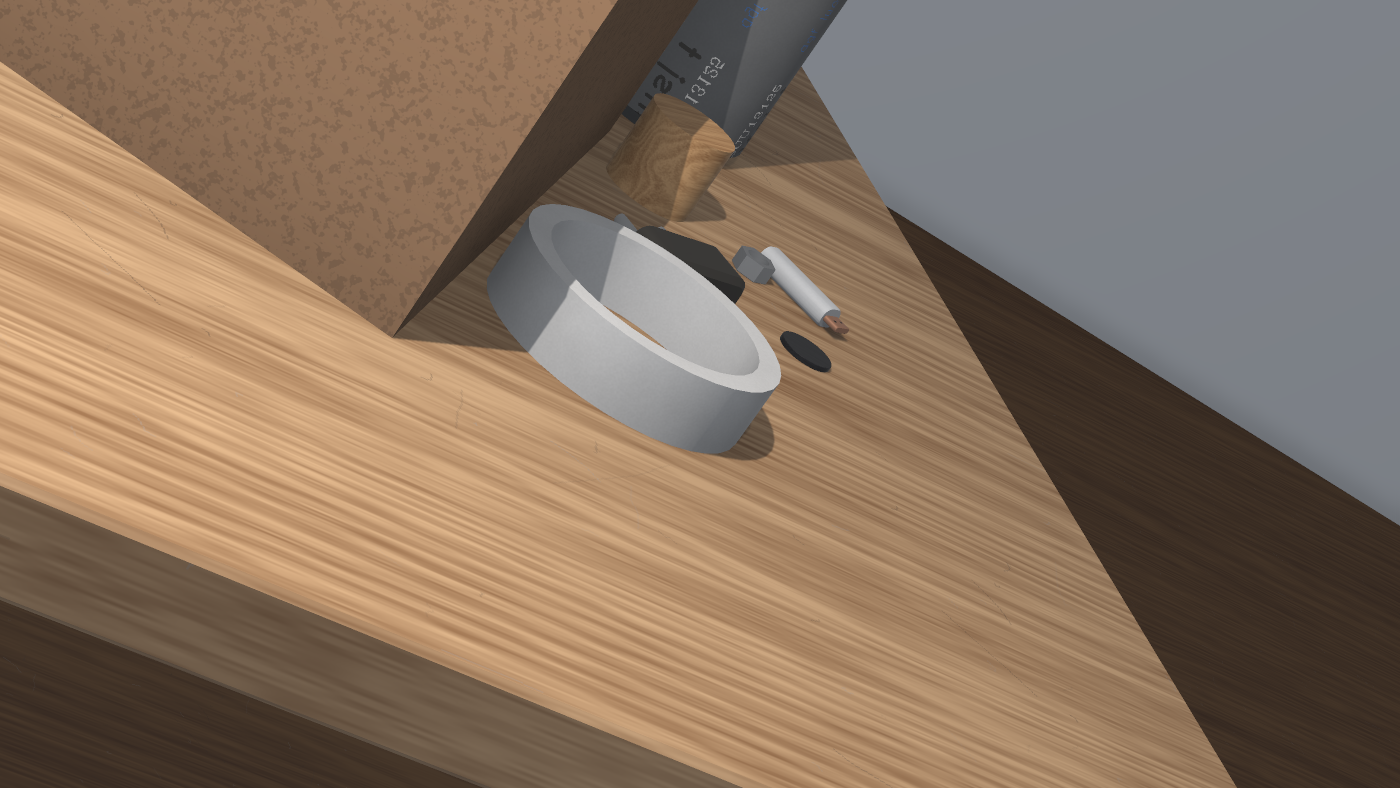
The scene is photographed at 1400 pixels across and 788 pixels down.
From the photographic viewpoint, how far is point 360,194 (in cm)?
89.8

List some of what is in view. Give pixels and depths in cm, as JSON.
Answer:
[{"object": "nut", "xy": [753, 265], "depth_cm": 114.1}, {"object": "coin", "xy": [805, 351], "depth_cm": 110.7}]

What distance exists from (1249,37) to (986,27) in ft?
1.087

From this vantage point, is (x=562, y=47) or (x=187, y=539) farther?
(x=562, y=47)

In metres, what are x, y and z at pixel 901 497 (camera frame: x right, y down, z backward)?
(0.065, 0.033, -1.048)

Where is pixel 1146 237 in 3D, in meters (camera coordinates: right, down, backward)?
(0.575, -0.201, -4.169)

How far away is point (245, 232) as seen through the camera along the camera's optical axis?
0.907 metres

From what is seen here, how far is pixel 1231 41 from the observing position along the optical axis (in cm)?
406.6

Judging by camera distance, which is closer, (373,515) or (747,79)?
(373,515)

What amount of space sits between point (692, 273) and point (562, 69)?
6.45 inches

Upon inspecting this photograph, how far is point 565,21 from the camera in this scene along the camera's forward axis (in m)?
0.874

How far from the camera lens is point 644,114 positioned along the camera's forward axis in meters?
1.143

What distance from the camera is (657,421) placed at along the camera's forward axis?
95.9 cm

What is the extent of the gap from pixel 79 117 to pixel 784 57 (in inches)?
14.56

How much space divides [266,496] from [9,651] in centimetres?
130.6

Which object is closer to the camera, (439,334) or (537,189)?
(439,334)

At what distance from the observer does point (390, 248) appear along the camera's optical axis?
2.954 feet

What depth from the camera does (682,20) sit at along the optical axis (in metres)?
1.164
